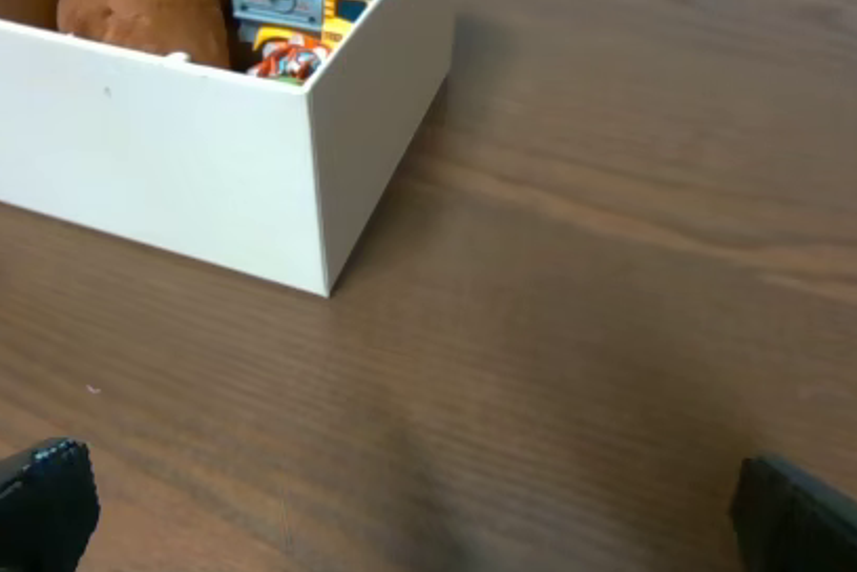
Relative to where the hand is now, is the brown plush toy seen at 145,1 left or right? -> That's left.
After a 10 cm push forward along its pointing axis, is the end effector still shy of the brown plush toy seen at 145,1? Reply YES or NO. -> YES
